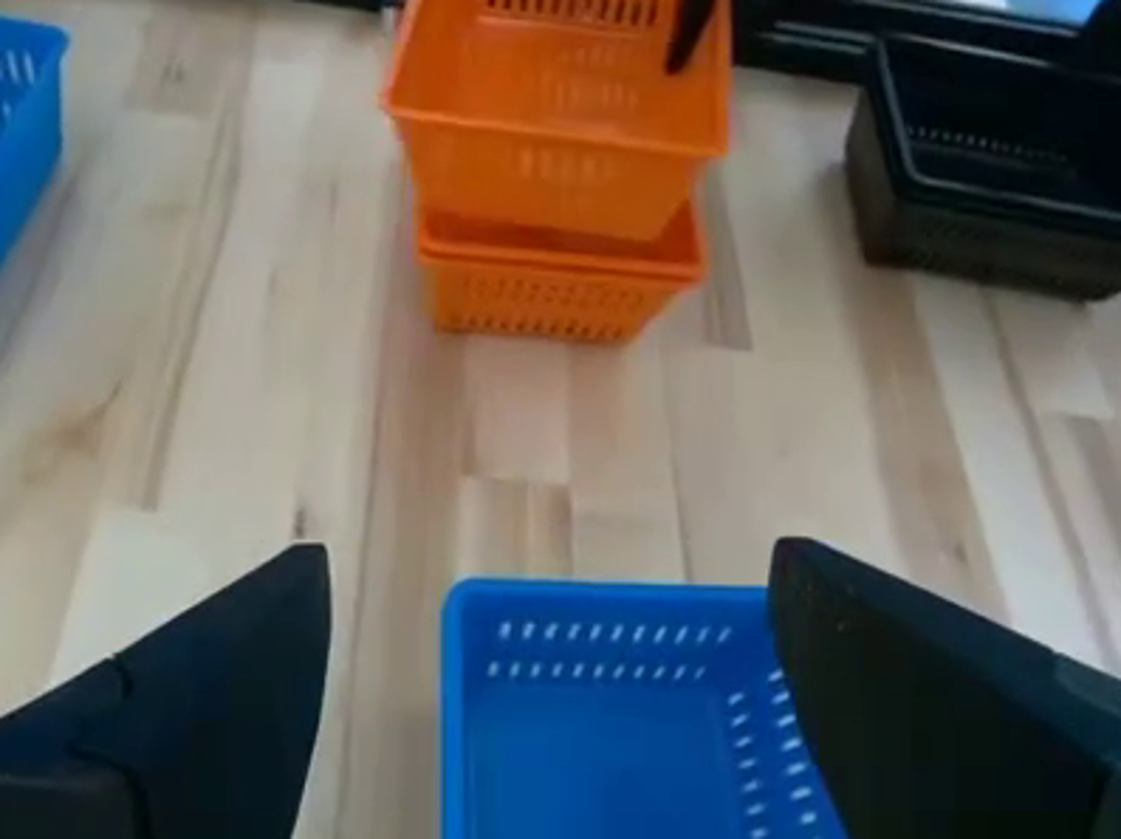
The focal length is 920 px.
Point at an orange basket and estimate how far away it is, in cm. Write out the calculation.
Pixel: (518, 278)
Endpoints: (428, 277), (704, 271)
Span in pixels = sqrt((704 - 428)^2 + (277 - 271)^2) = 276 px
Physical span ≈ 10.7 cm
Depth = focal length * physical span / span in pixels = 920 * 10.7 / 276 = 35.7 cm
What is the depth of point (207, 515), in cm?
33.6
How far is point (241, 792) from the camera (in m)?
0.08
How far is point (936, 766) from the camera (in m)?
0.07
